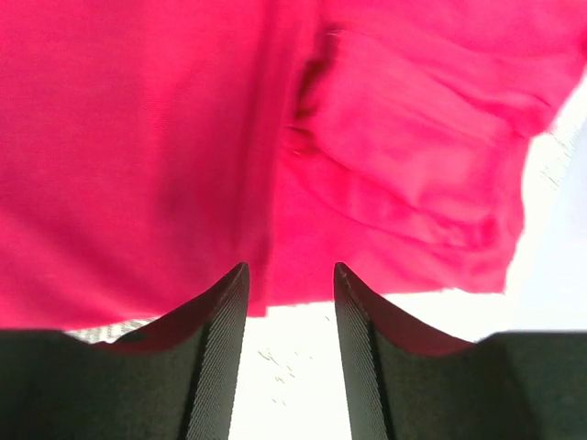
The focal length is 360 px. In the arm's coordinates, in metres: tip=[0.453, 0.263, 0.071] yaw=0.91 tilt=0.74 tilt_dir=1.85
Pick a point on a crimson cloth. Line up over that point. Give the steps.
Crimson cloth: pixel (186, 139)
Where the gripper would land: (253, 240)
Offset right in the image: about -0.028 m
Offset up in the image: about 0.051 m
Image right, in the arm's axes = (cos(yaw), sin(yaw)) = (cos(0.91), sin(0.91)) = (0.614, 0.790)
Image up, in the arm's axes = (-sin(yaw), cos(yaw)) = (-0.790, 0.614)
Move = offset right * image right + offset up * image up = -0.028 * (0.614, 0.790) + 0.051 * (-0.790, 0.614) = (-0.057, 0.009) m
New position = tip + move = (0.453, 0.263) + (-0.057, 0.009) = (0.396, 0.272) m
Length of the move = sqrt((-0.057)^2 + 0.009^2) = 0.058 m
Lined up to begin with (within 0.02 m)? 0.058 >= 0.02, so no
